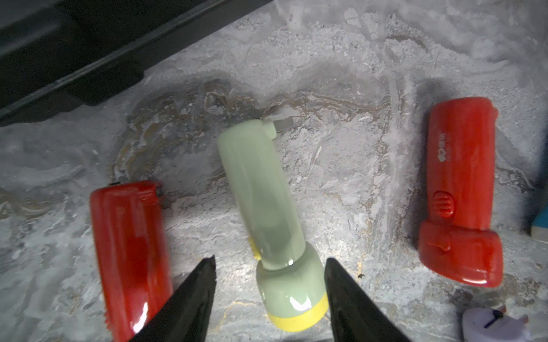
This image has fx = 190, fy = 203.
Please, the length of the ribbed switch at pixel (443,204) (cm)? Return JSON.
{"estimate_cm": 1.8}
In this picture, how far from the camera is the metal plug at pixel (283,124) (cm)? Return JSON.
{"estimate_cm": 14.9}
